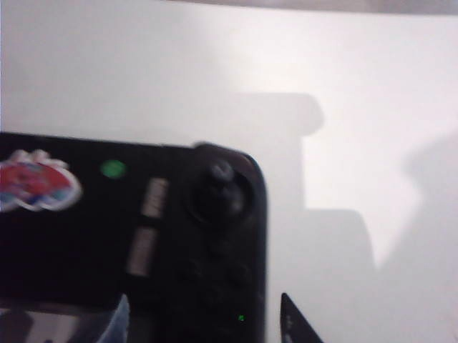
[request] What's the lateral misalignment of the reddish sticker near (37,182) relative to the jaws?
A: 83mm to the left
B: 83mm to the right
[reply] A
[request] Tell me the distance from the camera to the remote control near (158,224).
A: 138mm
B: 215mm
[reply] A
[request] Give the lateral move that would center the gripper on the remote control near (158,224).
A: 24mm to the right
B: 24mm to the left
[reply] B
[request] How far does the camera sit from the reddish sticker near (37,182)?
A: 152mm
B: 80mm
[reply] A
